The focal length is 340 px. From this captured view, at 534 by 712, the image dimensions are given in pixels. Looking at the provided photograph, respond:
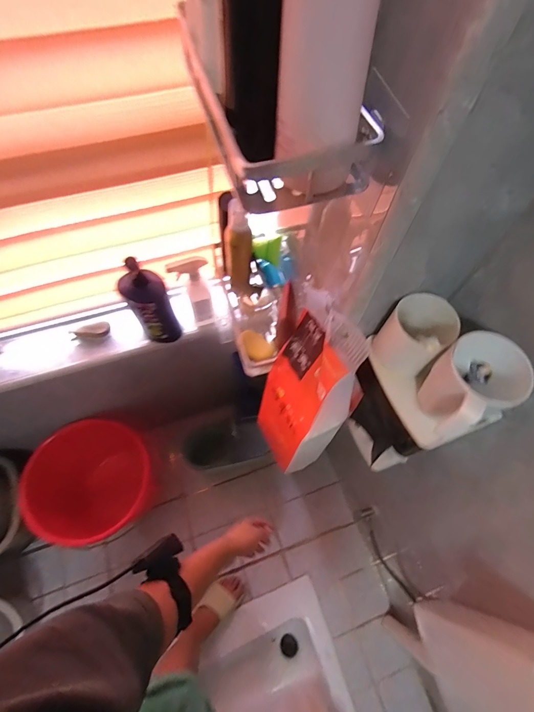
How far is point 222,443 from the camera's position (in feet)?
4.333

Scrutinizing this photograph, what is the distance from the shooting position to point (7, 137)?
480 mm

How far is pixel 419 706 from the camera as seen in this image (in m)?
1.112

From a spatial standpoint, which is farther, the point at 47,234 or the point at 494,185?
the point at 47,234

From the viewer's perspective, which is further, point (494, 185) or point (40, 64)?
point (40, 64)

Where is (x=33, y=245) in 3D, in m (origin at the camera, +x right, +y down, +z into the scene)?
(-0.418, -0.197, 0.616)

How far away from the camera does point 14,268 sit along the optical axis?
63.8 cm

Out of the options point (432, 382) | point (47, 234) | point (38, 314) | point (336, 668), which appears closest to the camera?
point (432, 382)

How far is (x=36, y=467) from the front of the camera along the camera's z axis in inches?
40.79

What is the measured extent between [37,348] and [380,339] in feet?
2.717

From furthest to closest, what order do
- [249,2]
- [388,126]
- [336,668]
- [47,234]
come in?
[336,668] → [47,234] → [388,126] → [249,2]

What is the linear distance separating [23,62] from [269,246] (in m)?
0.438

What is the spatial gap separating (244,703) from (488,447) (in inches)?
51.01

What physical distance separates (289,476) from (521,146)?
1287mm

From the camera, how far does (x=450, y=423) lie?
39.1 centimetres

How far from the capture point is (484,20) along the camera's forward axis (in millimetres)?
199

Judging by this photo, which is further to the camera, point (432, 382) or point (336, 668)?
point (336, 668)

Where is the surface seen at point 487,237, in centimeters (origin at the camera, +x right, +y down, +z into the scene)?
(25.9, -13.9, 40.3)

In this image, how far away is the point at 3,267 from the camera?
627mm

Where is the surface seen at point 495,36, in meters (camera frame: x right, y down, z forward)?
(0.133, -0.186, 0.200)

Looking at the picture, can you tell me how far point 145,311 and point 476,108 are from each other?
0.665 metres

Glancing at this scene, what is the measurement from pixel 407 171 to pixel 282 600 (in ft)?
4.565

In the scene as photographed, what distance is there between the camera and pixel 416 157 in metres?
0.277
